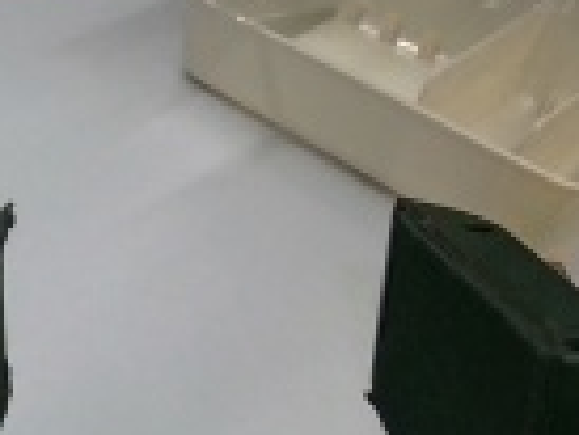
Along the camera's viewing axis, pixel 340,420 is 32.4 cm out.
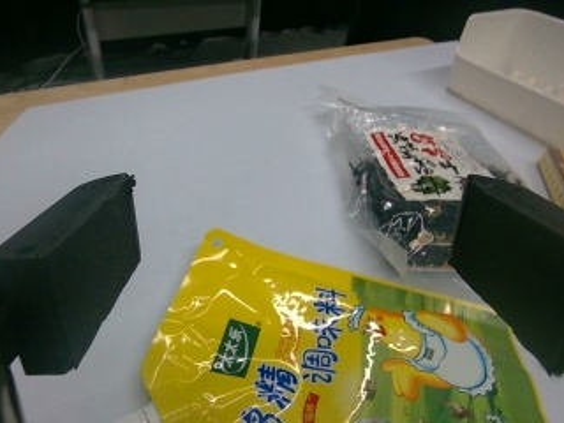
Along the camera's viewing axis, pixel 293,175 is 34.5 cm out.
